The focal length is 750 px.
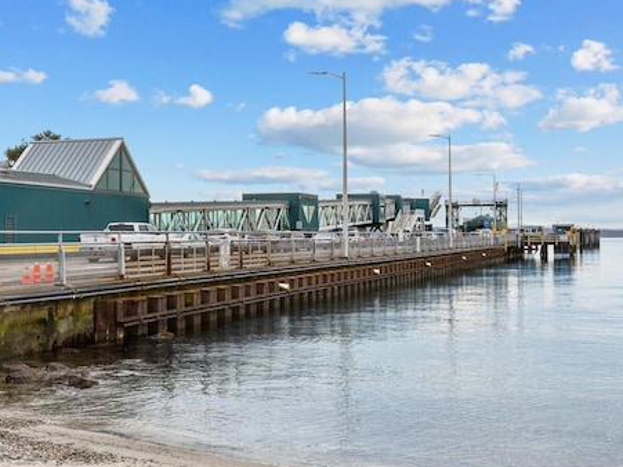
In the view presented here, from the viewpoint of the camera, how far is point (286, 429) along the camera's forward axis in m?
12.2

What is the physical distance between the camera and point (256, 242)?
34865 millimetres

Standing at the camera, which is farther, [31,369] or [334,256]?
[334,256]

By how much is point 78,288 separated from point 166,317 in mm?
4742

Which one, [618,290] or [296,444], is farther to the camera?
[618,290]

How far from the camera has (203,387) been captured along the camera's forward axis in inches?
627

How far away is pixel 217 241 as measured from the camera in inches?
1244

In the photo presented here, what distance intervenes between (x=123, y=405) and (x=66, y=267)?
8.62m

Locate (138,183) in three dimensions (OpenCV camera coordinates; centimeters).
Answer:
(-1186, -345, 5225)

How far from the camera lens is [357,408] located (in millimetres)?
13917

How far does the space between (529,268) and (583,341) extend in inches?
2222

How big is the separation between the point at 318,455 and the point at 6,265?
1221 cm

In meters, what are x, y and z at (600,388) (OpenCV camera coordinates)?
(6.22, 3.35, 15.91)

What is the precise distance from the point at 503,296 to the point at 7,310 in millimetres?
30686

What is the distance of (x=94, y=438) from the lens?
35.4 feet

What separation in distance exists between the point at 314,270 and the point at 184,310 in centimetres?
1303

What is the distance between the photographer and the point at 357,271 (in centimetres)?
4542

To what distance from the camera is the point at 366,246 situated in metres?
49.4

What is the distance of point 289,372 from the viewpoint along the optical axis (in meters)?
18.1

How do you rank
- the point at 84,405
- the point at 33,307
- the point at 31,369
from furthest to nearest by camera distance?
the point at 33,307 → the point at 31,369 → the point at 84,405

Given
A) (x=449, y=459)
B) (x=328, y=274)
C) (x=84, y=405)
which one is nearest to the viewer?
(x=449, y=459)

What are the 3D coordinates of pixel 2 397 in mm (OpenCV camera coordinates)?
(-5734, 3040, 14082)
